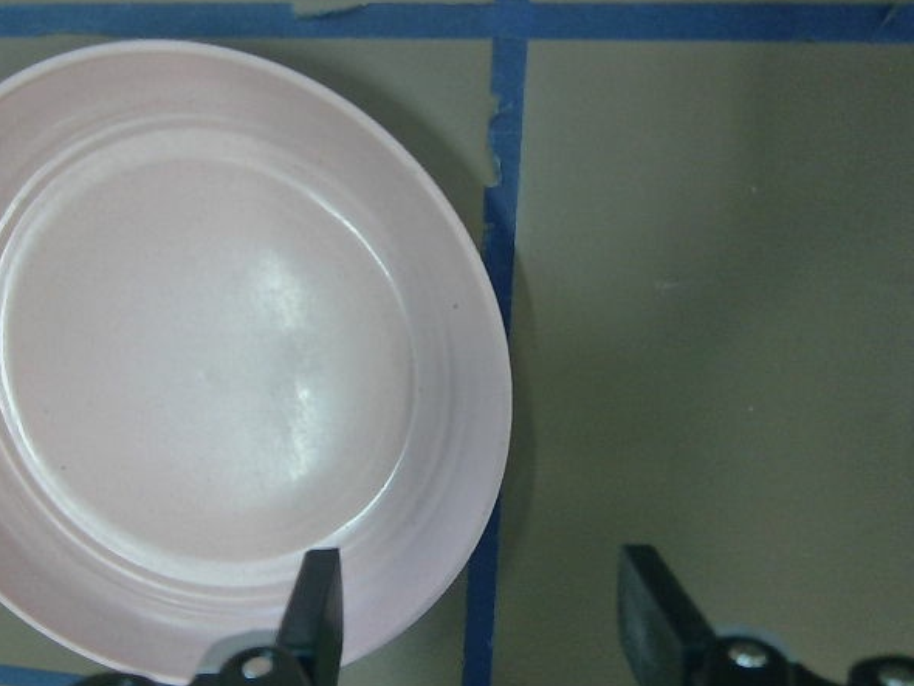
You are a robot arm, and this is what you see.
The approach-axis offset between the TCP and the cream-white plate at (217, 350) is 0.08 m.
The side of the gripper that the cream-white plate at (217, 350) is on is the left.
